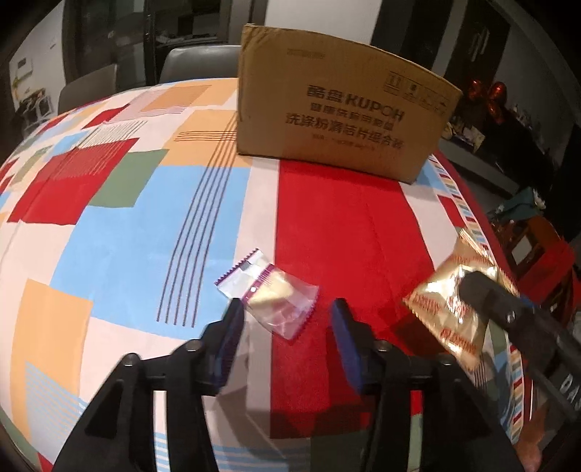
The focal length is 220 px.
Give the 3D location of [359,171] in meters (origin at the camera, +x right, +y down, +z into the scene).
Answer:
(0.089, -0.094, 0.258)

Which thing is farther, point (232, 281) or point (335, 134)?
point (335, 134)

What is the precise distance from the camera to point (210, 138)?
0.261 m

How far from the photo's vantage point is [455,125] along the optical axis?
1.650 meters

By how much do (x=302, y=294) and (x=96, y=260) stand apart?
17.8 centimetres

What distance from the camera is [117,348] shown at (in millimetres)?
109

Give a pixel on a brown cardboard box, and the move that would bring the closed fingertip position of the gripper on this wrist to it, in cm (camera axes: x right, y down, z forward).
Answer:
(337, 108), offset (5.0, -17.2, 5.7)

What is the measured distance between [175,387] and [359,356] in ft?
0.212

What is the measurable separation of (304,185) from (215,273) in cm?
12.9

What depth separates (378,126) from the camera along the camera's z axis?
0.648ft

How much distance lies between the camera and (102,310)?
12.1cm

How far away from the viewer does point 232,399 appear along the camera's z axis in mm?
110

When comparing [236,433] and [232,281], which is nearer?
[236,433]

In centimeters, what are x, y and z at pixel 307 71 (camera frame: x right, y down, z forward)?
(1.8, -15.9, 15.6)

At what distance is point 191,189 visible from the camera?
0.662 feet

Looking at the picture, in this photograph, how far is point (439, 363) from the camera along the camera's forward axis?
63 mm

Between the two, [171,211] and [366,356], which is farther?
[171,211]

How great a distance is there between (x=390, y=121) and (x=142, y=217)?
0.265m
